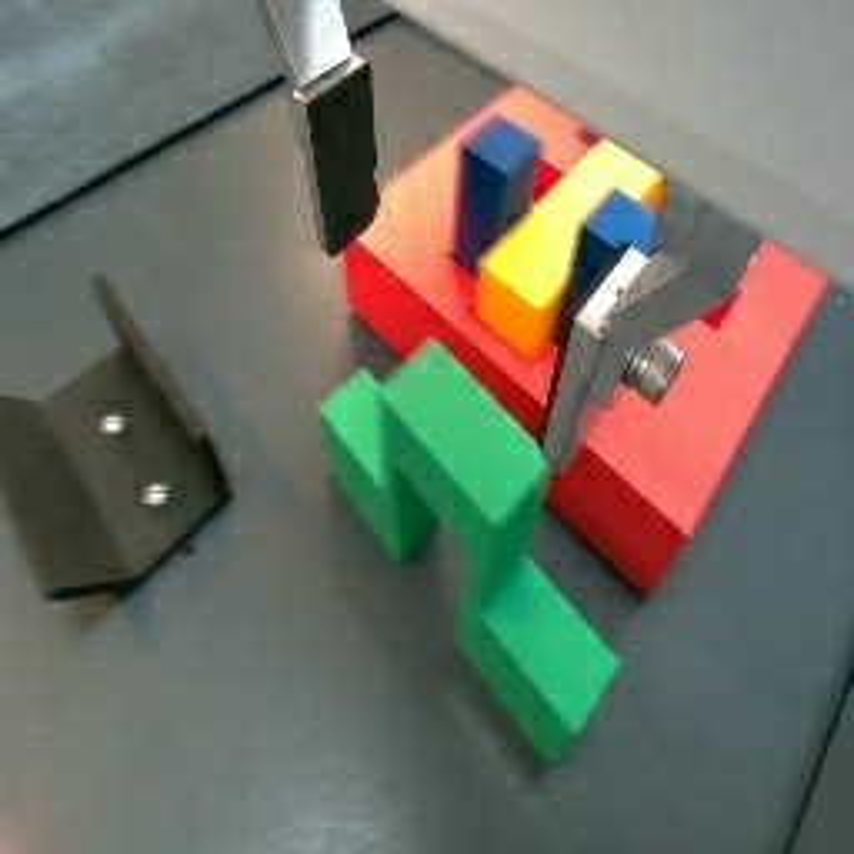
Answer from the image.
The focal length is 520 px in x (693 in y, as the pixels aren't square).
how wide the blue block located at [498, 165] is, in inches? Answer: 1.4
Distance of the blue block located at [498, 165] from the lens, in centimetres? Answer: 25.1
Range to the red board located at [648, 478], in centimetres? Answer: 23.5
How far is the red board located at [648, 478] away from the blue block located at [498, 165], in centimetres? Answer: 13.1
